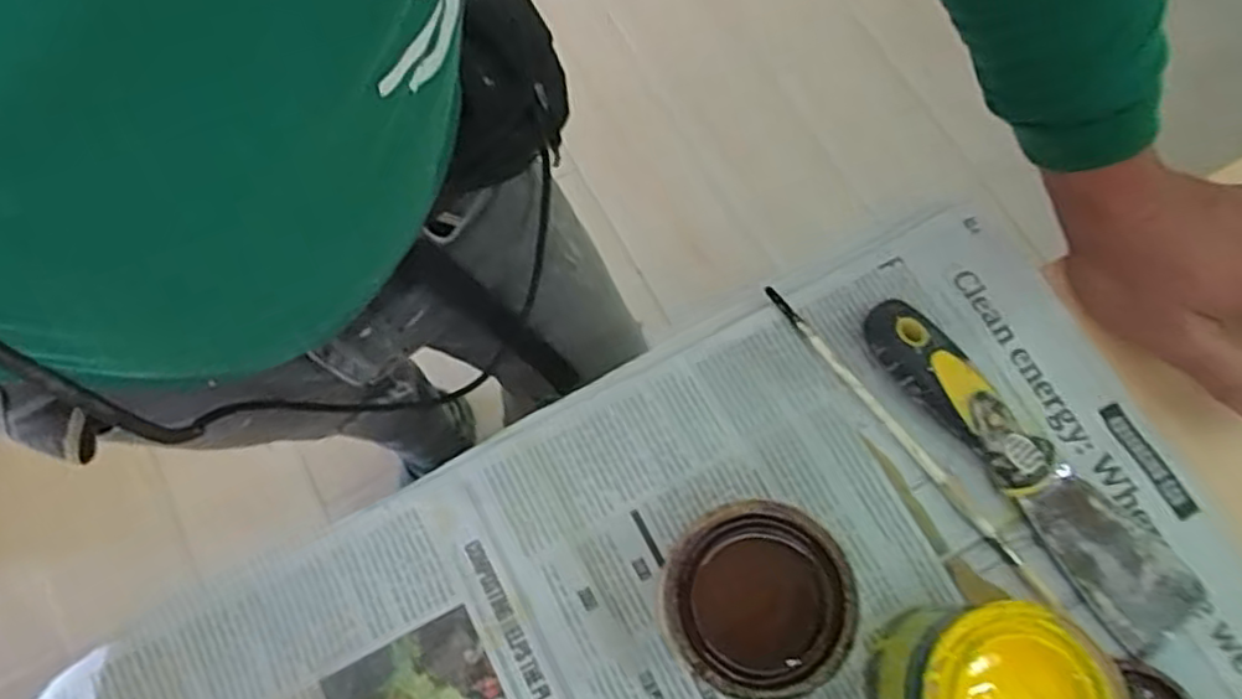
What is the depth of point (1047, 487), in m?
0.369
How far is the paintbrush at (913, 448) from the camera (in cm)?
39.7
